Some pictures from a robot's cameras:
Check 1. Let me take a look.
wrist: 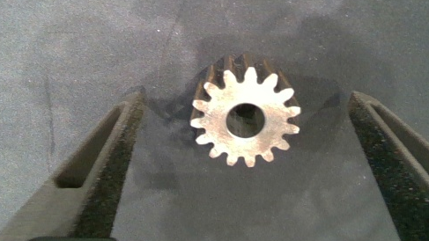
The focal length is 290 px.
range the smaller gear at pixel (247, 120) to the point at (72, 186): 7 cm.
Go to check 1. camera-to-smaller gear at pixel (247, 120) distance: 12 cm.
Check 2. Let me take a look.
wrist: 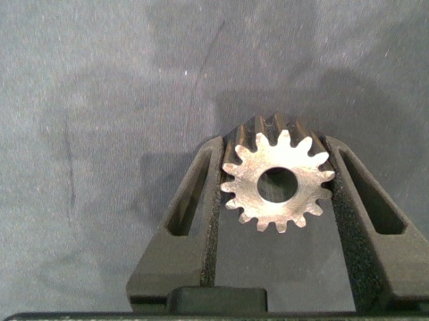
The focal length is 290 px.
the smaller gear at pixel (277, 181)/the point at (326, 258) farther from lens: The point at (326, 258).
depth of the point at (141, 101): 12 cm.
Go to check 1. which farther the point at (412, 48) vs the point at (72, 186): The point at (412, 48).
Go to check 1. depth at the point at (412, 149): 9 cm.
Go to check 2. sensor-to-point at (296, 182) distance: 11 cm.
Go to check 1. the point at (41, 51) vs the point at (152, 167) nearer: The point at (41, 51).
